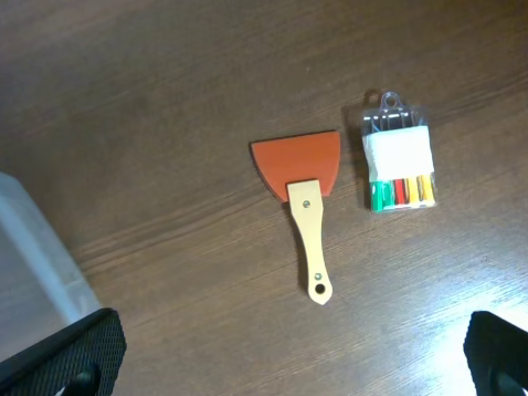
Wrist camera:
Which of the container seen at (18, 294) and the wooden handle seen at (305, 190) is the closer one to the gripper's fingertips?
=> The wooden handle.
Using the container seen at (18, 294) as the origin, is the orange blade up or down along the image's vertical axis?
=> Up.
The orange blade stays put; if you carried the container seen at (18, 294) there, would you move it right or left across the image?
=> Right.
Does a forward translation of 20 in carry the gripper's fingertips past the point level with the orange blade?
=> Yep.
